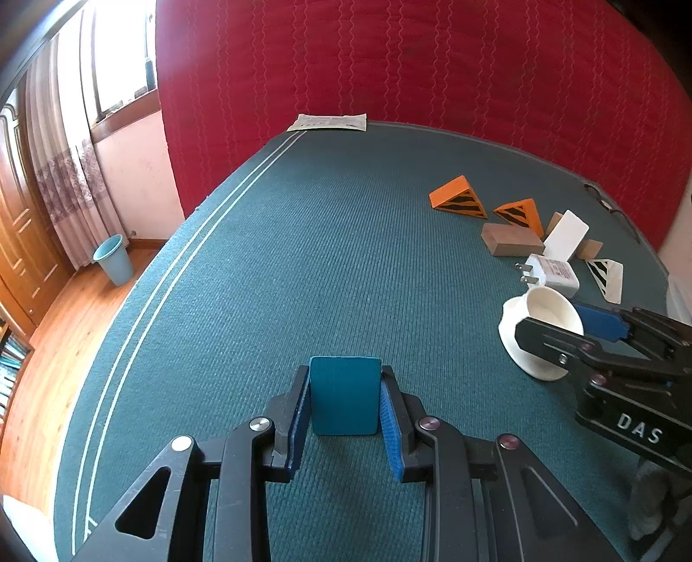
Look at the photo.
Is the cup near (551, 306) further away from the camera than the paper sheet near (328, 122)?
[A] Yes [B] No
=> [B] No
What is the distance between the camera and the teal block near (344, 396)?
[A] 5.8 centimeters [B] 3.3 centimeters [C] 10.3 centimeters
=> [C] 10.3 centimeters
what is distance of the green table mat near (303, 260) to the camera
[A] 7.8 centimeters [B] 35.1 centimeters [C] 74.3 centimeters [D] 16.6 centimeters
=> [D] 16.6 centimeters
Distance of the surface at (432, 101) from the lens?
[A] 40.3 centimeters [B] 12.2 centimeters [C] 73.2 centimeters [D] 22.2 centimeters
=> [A] 40.3 centimeters
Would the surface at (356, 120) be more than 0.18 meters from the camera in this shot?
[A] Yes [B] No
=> [A] Yes
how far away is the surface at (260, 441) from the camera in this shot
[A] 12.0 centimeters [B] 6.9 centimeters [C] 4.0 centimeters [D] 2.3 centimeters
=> [B] 6.9 centimeters
